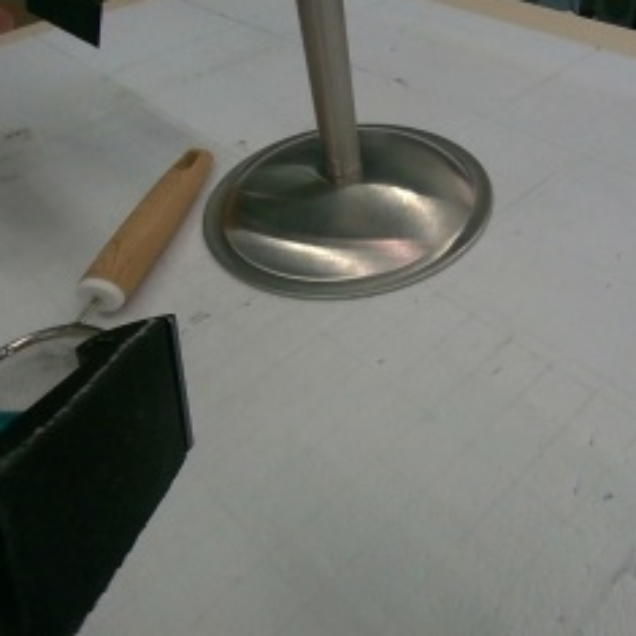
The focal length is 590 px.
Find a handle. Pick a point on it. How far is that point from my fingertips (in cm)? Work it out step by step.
Where the fingertips would meet: at (446, 345), depth ≈ 11.2 cm
Handle: at (123, 263), depth ≈ 25.6 cm
Ahead = object depth − fingertip depth = 25.6 − 11.2 = 14.4 cm
Right of the fingertips ≈ -13.0 cm
Down from the fingertips ≈ -2.7 cm
Total distance = √(ahead² + right² + down²) = √(14.4² + (-13.0)² + (-2.7)²) = 19.6 cm
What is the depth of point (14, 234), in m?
0.305
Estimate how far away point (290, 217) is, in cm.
29.0
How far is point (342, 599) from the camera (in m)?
0.169
